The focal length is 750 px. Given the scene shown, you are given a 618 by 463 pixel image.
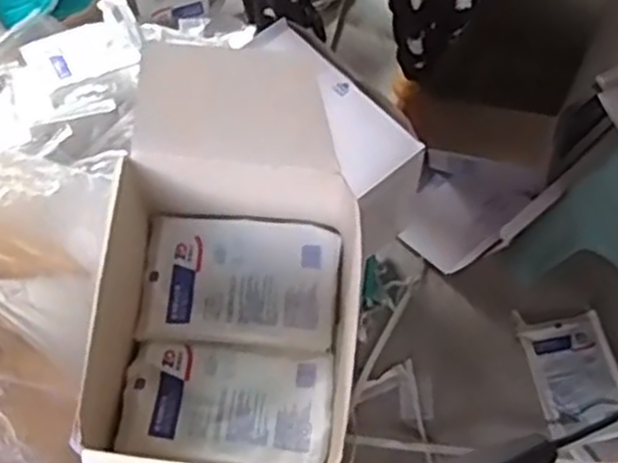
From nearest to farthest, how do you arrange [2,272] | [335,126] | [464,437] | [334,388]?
[2,272] → [334,388] → [335,126] → [464,437]

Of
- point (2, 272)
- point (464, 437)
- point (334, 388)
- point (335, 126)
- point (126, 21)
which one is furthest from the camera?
point (126, 21)

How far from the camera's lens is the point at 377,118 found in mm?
920

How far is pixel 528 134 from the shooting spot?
1088mm

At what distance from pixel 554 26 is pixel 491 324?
525 mm

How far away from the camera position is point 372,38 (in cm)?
146.6

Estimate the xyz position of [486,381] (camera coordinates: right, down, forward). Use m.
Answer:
(0.269, 0.230, 1.128)

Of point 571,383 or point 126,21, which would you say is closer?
point 571,383

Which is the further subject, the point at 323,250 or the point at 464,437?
the point at 464,437

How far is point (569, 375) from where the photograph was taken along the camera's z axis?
1.119m

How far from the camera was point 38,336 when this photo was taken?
625 millimetres

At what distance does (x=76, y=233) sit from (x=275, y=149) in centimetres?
21.0

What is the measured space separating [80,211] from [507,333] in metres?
0.707

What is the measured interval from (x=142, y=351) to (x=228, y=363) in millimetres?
81

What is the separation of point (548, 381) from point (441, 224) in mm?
297

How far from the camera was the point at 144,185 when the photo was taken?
698 mm

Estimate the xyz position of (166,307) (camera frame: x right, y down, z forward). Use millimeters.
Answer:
(-135, 73, 707)

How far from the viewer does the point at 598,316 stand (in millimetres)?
1164

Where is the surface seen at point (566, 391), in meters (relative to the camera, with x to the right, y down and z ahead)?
(0.386, 0.242, 1.117)

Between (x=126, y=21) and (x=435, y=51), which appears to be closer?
(x=435, y=51)

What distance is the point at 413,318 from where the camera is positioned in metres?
1.177

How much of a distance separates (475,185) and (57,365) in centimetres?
81.8

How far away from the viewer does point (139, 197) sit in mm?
704
